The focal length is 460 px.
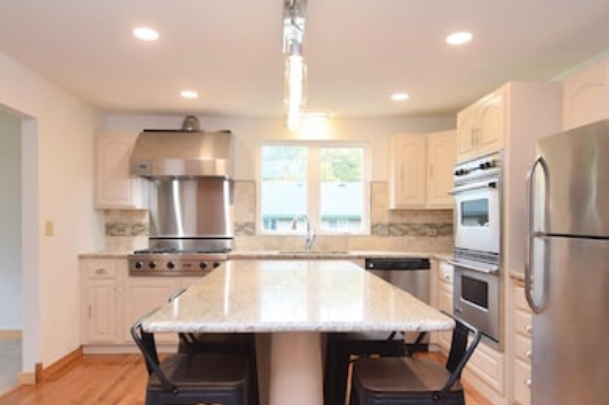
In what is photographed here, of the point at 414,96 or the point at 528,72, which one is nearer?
the point at 528,72

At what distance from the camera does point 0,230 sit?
443 cm

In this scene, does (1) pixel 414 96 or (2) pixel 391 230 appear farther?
(2) pixel 391 230

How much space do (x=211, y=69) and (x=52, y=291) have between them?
2.05 m

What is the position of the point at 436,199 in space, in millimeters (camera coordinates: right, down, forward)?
(1212, -18, 4239)

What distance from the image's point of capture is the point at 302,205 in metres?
4.70

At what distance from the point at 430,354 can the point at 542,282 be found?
2121mm

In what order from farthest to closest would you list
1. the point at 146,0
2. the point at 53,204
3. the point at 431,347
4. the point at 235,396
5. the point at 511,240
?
the point at 431,347, the point at 53,204, the point at 511,240, the point at 146,0, the point at 235,396

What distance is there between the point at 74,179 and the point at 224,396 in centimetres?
318

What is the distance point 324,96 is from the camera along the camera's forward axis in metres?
3.87

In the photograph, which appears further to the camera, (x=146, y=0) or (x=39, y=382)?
(x=39, y=382)

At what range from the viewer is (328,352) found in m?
1.83

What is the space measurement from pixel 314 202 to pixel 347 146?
26.5 inches

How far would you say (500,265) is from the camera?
2.84 metres

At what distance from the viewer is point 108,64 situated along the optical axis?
309cm

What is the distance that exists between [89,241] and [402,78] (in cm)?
302

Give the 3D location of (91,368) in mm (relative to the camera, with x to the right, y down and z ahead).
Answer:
(-1723, 1342, 3589)

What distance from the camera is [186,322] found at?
3.79ft

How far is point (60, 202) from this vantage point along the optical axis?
3580 millimetres

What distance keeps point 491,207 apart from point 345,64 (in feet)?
4.36

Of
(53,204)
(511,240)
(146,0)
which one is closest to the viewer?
(146,0)

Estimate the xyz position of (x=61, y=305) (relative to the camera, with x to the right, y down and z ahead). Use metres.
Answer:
(-1.93, 0.82, 3.56)

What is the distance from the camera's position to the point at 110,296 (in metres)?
3.88
